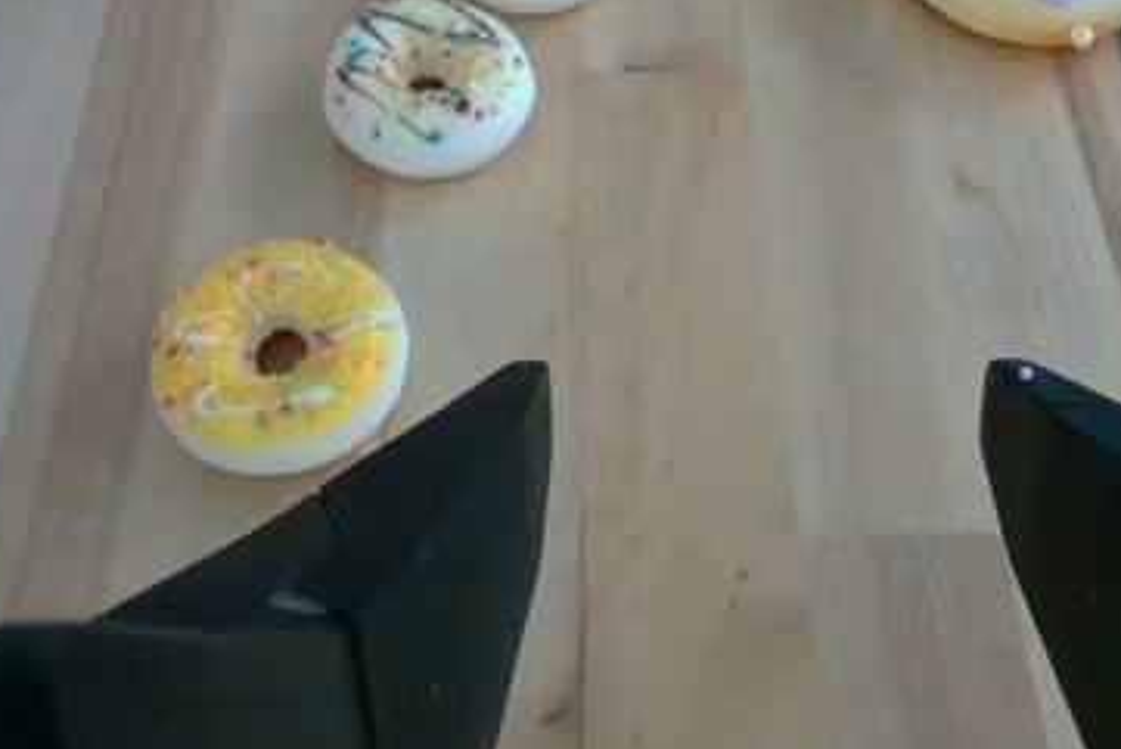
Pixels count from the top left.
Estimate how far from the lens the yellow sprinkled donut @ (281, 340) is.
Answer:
Measured from the camera, the yellow sprinkled donut @ (281, 340) is 0.208 m away.
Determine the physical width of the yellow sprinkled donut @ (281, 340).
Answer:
A grasp on the yellow sprinkled donut @ (281, 340) requires a jaw opening of about 0.048 m.
